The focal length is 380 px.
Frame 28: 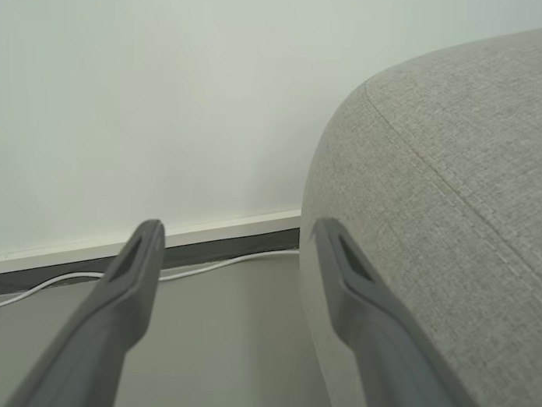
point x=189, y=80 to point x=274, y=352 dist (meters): 0.30
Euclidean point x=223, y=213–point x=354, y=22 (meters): 0.27
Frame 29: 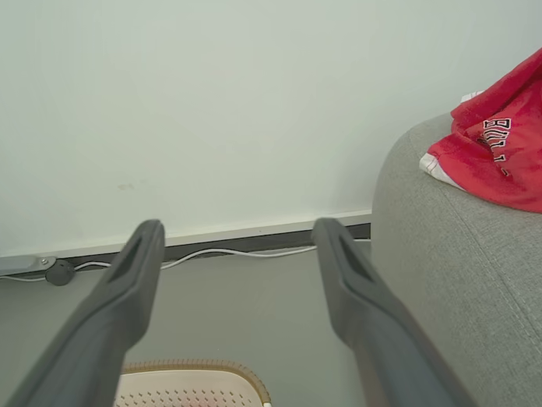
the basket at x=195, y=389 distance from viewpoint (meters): 0.45
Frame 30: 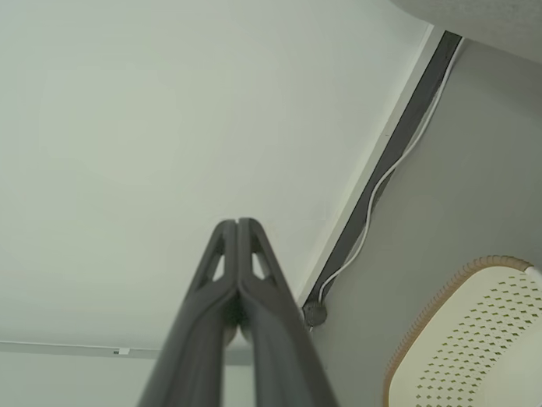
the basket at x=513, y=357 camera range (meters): 0.47
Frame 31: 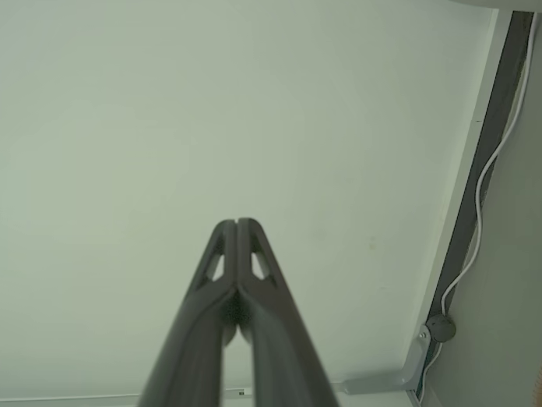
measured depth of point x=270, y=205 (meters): 0.70
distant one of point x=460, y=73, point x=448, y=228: point x=448, y=228
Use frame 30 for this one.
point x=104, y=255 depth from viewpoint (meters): 0.73
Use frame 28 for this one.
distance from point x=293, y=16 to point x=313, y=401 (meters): 0.37
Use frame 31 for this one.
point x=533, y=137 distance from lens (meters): 0.61
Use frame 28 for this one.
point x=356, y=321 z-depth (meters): 0.08
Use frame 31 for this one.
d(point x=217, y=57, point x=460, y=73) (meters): 0.38
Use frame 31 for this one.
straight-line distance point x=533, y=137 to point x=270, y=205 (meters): 0.41
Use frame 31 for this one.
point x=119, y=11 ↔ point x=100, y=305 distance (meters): 0.55
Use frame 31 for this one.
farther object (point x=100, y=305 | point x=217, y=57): point x=100, y=305
